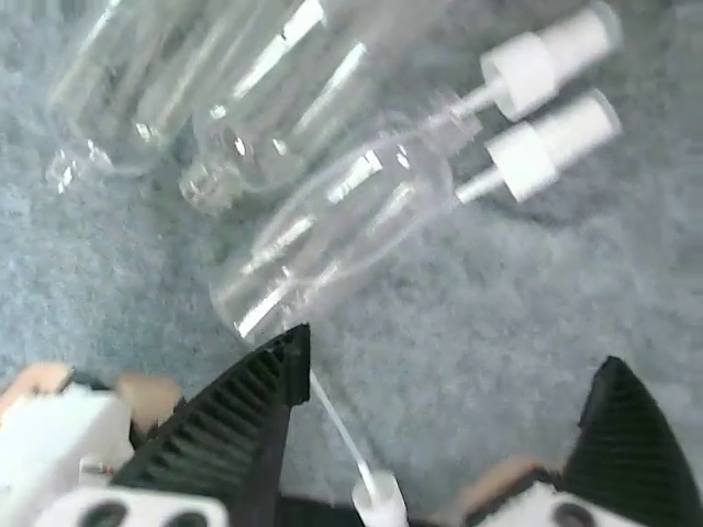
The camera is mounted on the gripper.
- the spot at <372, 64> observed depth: 0.191 m
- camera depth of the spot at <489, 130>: 0.195 m
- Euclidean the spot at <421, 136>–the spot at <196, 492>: 0.153 m
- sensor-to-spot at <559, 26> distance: 0.181 m
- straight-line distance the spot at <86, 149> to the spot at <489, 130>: 0.165 m
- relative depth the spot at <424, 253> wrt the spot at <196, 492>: 0.127 m
